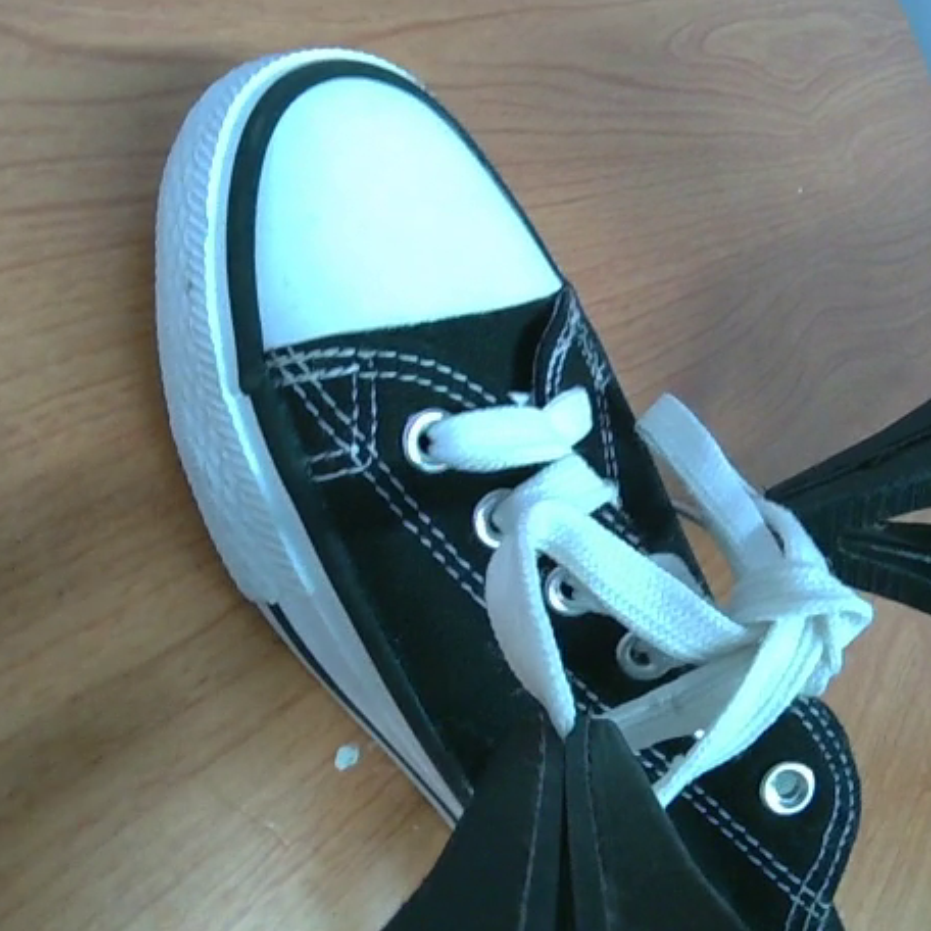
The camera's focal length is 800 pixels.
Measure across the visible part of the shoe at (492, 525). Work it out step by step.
Real size ≈ 17.0 cm
Endpoints: (173, 149), (830, 923)
Size in the image = √((830 - 173)² + (923 - 149)²) = 1015 px
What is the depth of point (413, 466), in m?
0.121
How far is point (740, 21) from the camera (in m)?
0.339
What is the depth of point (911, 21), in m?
0.564
